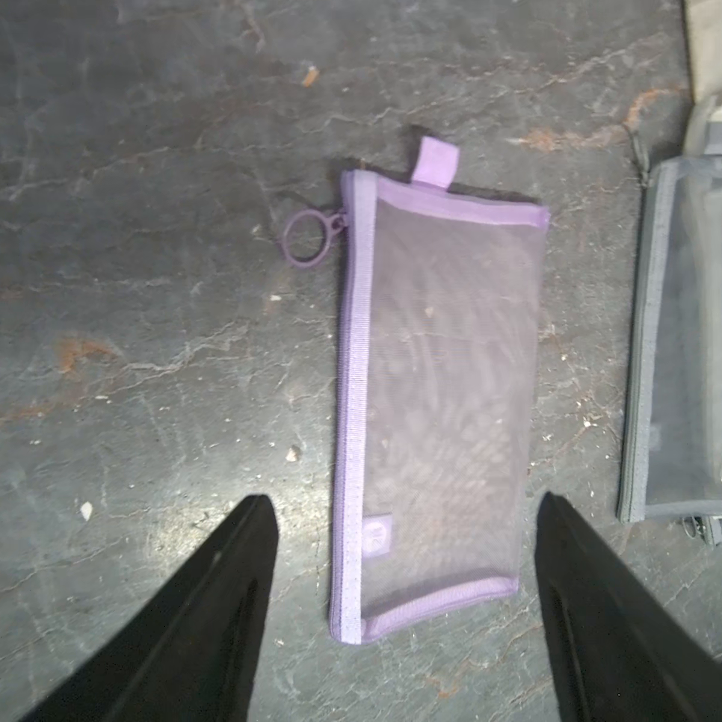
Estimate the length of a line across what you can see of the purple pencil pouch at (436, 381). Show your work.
Real span ≈ 23.3 cm
Opposite edges: (419, 157), (454, 609)
Span in the image = sqrt((454 - 419)^2 + (609 - 157)^2) = 453 px
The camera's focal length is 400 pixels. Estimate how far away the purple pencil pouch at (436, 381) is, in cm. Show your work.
Depth = focal length * real span / span in the image = 400 * 23.3 / 453 = 20.6 cm
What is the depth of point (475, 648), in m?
0.25
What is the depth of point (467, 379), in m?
0.22
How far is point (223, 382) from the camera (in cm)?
17.5
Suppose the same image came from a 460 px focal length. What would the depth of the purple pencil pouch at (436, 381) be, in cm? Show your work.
Depth = focal length * real span / span in the image = 460 * 23.3 / 453 = 23.7 cm
